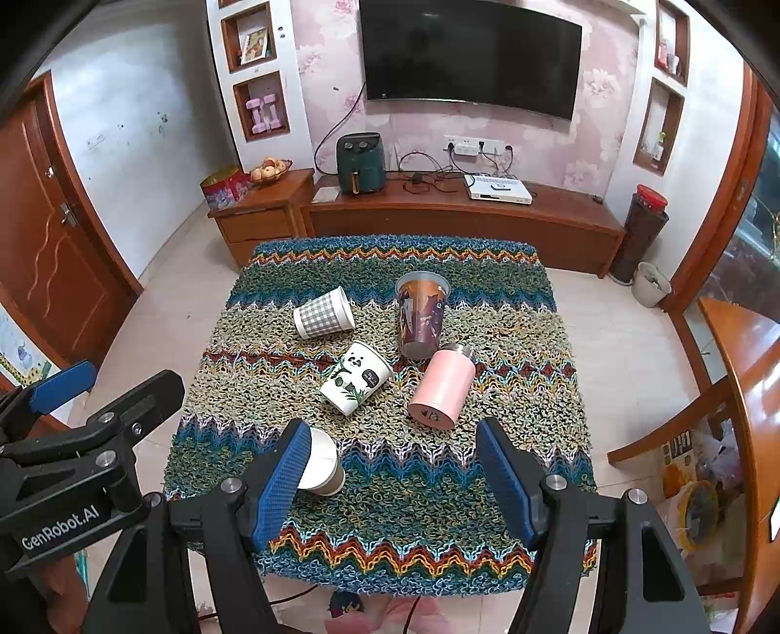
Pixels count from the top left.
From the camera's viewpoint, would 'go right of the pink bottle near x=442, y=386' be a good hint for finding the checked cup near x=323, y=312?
no

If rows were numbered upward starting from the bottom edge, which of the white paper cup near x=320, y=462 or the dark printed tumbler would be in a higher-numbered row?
the dark printed tumbler

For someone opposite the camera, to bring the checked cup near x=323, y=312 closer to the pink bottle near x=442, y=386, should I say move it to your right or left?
left

